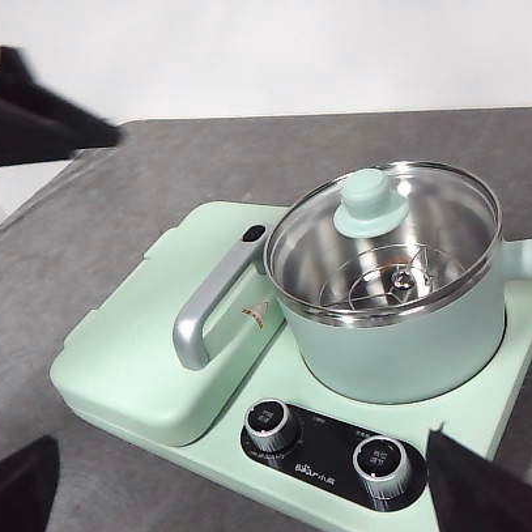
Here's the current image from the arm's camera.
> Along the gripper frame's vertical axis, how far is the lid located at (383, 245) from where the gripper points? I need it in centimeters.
It's 2.6 centimeters down in the gripper's frame.
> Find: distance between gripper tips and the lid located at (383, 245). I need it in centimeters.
About 28.4 centimeters straight-line.
